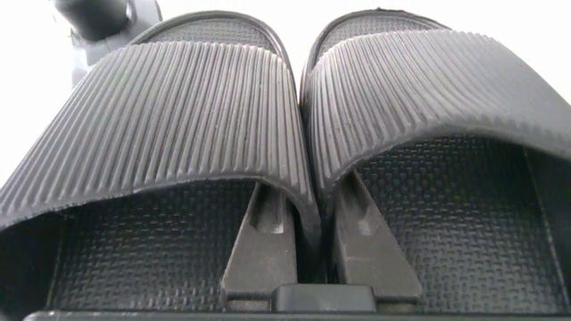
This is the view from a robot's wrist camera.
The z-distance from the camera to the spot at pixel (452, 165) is 126 mm.
